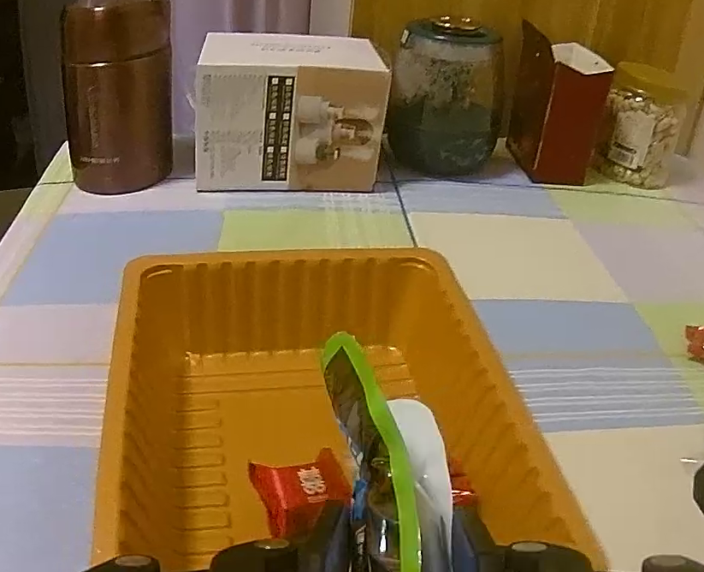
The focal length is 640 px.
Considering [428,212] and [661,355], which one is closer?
[661,355]

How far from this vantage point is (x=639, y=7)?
722 mm

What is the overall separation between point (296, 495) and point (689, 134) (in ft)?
2.692

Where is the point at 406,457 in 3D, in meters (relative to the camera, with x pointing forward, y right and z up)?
(0.130, 0.011, -0.036)

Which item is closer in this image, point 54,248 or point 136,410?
point 136,410

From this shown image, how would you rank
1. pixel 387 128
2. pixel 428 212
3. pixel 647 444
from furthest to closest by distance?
pixel 387 128 → pixel 428 212 → pixel 647 444

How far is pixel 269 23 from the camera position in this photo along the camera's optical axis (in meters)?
1.496

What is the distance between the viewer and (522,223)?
628 millimetres

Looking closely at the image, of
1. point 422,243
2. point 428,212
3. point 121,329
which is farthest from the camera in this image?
point 428,212

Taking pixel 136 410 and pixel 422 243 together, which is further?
pixel 422 243

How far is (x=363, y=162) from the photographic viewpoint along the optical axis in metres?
0.640

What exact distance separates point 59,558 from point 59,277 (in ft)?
0.894

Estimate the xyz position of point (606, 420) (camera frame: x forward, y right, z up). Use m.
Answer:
(0.401, 0.172, -0.088)

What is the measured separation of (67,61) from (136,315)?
35.1 centimetres

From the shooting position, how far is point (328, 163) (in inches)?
24.96

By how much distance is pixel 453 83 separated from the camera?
0.641 m

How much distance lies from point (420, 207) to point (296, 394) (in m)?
0.294

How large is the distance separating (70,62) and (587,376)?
0.546m

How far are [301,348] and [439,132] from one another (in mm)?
329

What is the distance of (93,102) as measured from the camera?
578 millimetres

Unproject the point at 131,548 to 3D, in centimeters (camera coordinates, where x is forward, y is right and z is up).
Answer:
(24.5, -9.6, -10.9)

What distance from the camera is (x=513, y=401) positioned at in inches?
12.91

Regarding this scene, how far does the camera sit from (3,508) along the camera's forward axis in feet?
1.023
